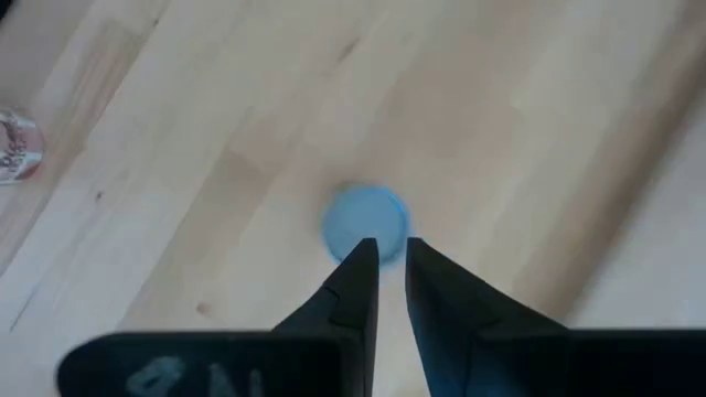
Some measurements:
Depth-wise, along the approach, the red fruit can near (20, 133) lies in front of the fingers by 0.16 m.
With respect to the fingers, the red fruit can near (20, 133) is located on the left.
